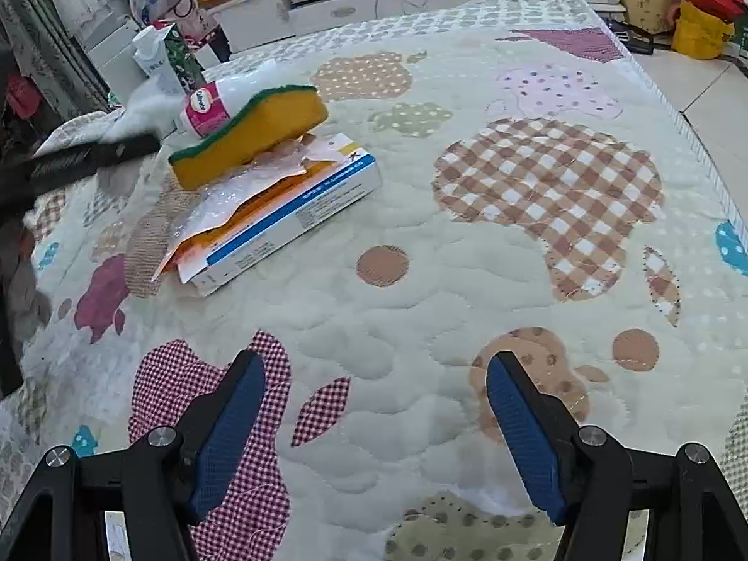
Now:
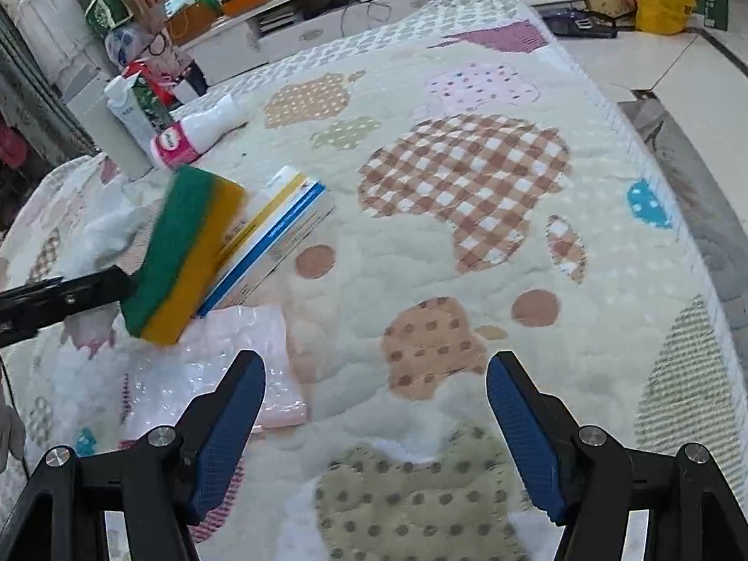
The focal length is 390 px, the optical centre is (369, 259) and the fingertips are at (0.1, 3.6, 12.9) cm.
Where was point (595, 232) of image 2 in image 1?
[689, 272]
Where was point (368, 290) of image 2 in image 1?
[449, 308]
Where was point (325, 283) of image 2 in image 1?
[397, 292]
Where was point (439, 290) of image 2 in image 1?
[534, 318]
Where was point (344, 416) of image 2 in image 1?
[423, 457]
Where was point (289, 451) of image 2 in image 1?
[353, 494]
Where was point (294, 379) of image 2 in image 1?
[361, 406]
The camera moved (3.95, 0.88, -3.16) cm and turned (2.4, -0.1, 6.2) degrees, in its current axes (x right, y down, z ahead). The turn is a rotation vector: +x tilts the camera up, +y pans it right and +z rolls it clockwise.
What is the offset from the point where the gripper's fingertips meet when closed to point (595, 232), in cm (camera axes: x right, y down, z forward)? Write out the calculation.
In image 1: (689, 272)
Lens distortion: too large to triangulate
Depth ≈ 16.9 cm
Right of the camera ≈ 11.1 cm
Down from the camera ≈ -1.3 cm
From the fingertips = (right, down, depth) - fingertips = (11.1, -1.3, 16.9) - (0.1, 3.6, 12.9) = (11.0, -4.9, 4.0) cm
Is that point where the fingertips would close? no
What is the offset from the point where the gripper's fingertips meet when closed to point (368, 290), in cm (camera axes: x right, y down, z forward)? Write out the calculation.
In image 1: (449, 308)
Lens distortion: small
With the camera's turn undone = (449, 308) rotated by (-2.4, 0.1, -6.2) degrees = (456, 316)
Disparity in x = 456 - 368 = 88 px
Pixels from centre = 456 - 369 = 87 px
Depth = (focal length · move right - pixels from centre · move ahead) / disparity = (390 · 3.95 - 87 · (-3.16)) / 88 = (1540.5 - (-274.92)) / 88 = 1815.42 / 88 = 20.6 cm
Right of the camera = (x - centre x) · depth / focal length = (368 - 369) · 20.6 / 390 = -0.1 cm
Down from the camera = (y - centre y) · depth / focal length = (290 - 259) · 20.6 / 390 = 1.6 cm
From the fingertips = (right, down, depth) - fingertips = (-0.1, 1.6, 20.6) - (0.1, 3.6, 12.9) = (-0.2, -2.0, 7.7) cm
Is that point where the fingertips would close? no
